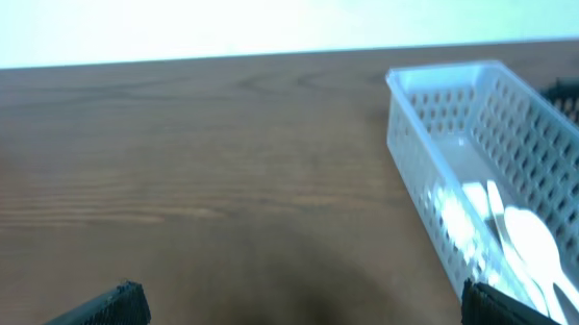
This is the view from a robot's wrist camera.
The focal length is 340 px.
Q: how far are the fingertips from the tray seen at x=477, y=129?

38 centimetres from the fingertips.

